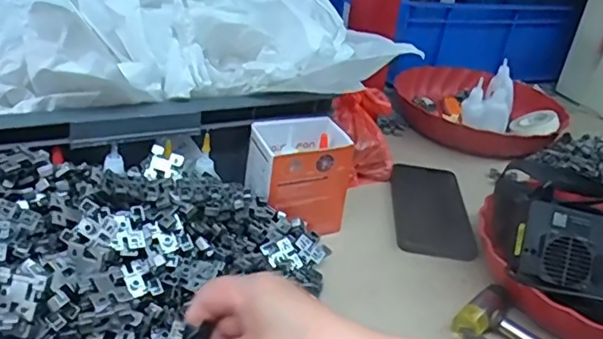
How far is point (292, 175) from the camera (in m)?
0.525
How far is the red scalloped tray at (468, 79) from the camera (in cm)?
85.0
